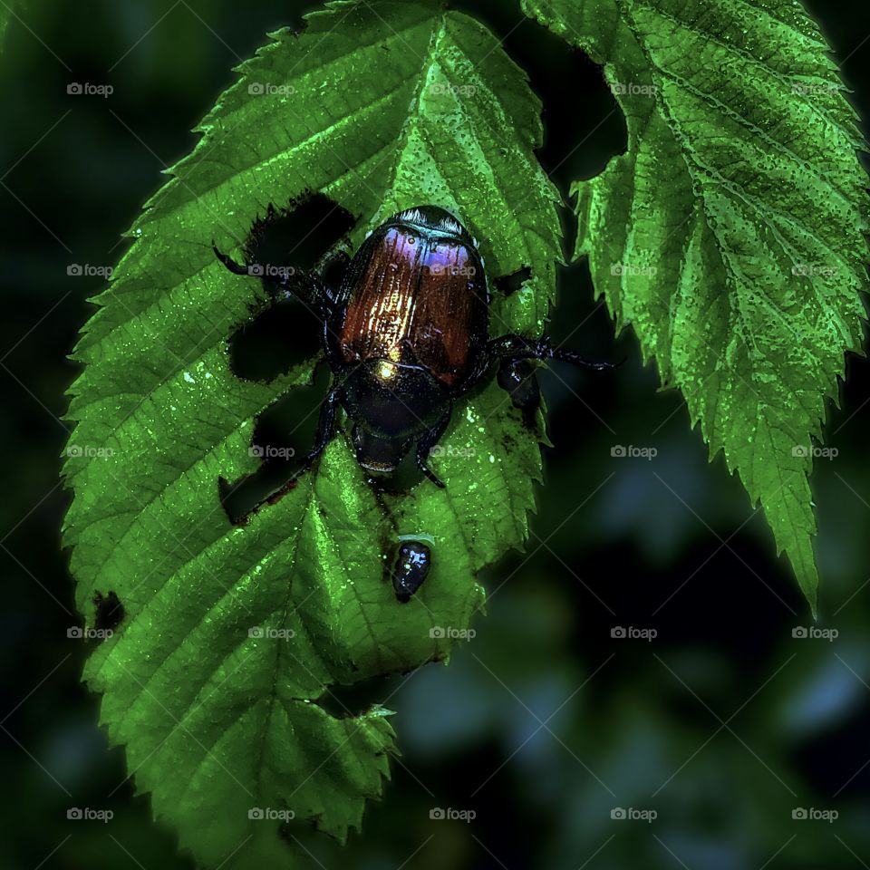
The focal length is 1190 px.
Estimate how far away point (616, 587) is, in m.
0.063
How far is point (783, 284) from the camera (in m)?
0.044
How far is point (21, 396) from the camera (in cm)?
6.6
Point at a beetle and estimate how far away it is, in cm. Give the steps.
Pixel: (408, 338)
Edge pixels: (389, 474), (419, 207)
Span in pixels = sqrt((419 - 389)^2 + (474 - 207)^2) = 269 px
Actual span ≈ 1.1 cm
Depth = focal length * actual span / span in pixels = 1190 * 1.1 / 269 = 4.9 cm
